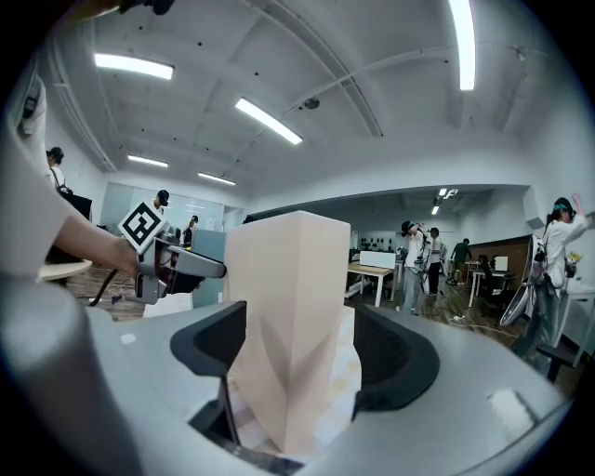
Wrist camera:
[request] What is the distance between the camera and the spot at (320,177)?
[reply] About 328.4 cm from the camera.
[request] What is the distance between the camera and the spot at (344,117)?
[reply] About 221.9 cm from the camera.
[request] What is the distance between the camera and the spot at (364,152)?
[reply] About 251.9 cm from the camera.
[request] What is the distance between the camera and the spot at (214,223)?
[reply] About 483.9 cm from the camera.
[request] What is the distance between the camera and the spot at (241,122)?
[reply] About 256.8 cm from the camera.
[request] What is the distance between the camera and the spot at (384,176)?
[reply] About 225.8 cm from the camera.
